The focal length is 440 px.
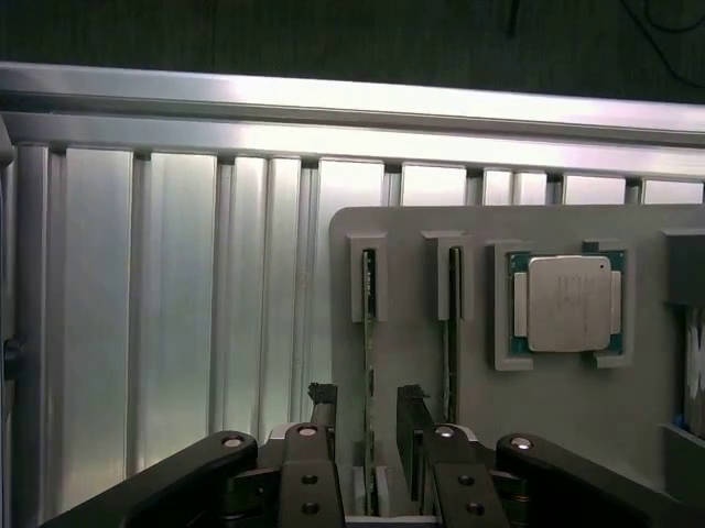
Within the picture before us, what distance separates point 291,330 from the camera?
0.680ft

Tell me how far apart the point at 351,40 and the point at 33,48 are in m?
0.758

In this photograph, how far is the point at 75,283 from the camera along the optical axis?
203 millimetres

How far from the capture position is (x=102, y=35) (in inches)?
40.23

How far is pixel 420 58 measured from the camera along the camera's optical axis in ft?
3.433

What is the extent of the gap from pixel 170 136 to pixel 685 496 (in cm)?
29.4

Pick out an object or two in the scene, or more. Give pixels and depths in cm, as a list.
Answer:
- grey holder [485,407]: 20.6 cm
- processor [567,304]: 19.1 cm
- grey tray [551,430]: 20.8 cm
- ram [368,329]: 18.7 cm
- slatted bench [176,308]: 20.5 cm

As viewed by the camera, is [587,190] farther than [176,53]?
No

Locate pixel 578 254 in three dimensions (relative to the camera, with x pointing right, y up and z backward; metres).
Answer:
(0.106, 0.007, -0.201)

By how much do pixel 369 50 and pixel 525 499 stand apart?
1111 mm

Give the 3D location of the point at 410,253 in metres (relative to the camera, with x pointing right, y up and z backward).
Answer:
(0.027, 0.007, -0.202)

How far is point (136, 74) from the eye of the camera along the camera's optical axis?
200mm

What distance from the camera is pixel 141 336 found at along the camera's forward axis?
0.673 ft

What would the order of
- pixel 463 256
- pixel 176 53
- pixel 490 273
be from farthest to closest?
pixel 176 53 > pixel 490 273 > pixel 463 256

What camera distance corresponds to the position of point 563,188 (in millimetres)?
210

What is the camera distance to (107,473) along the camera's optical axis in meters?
0.207

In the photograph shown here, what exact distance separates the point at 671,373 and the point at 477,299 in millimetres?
104

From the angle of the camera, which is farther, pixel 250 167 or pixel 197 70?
pixel 197 70
